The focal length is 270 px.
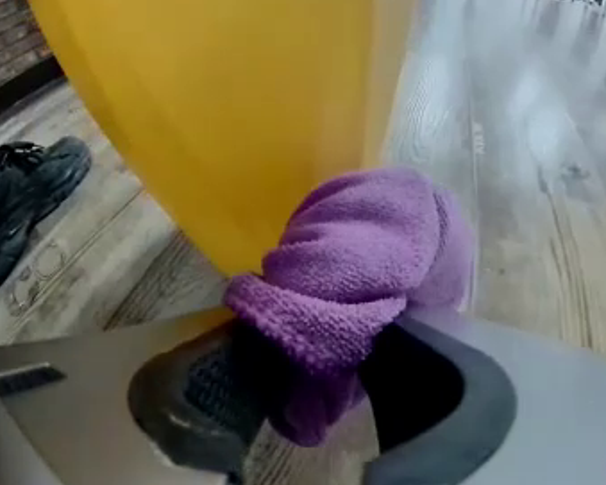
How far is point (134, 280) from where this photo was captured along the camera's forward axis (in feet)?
0.878

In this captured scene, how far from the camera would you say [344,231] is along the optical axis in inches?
3.50

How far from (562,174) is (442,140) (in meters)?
0.181

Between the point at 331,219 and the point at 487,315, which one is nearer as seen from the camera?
the point at 331,219

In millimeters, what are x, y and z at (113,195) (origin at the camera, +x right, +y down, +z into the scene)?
(-269, -52, 343)

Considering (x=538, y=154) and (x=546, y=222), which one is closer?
(x=546, y=222)

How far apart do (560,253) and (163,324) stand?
336 mm

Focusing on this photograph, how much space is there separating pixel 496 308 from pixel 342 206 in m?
0.205

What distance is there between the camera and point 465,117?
0.365 meters

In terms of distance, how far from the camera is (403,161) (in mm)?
321

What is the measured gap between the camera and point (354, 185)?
0.098m

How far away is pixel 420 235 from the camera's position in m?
0.089

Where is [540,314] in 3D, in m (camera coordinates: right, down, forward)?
(0.206, 0.077, 0.197)

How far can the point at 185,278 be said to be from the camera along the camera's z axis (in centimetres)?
26.5

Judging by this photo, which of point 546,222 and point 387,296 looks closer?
point 387,296

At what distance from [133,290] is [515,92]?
0.717 meters

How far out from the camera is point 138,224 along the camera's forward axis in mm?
308

